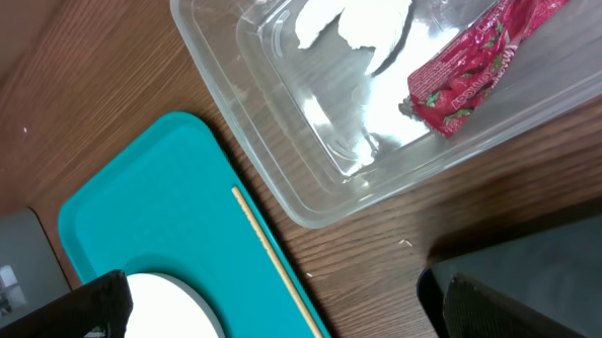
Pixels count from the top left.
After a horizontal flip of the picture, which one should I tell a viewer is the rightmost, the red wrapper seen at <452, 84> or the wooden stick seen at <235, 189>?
the wooden stick

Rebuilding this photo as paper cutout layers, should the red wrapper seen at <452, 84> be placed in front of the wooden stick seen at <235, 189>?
yes

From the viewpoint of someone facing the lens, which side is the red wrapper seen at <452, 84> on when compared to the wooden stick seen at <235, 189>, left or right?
left

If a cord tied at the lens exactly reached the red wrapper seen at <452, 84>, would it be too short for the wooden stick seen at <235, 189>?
yes

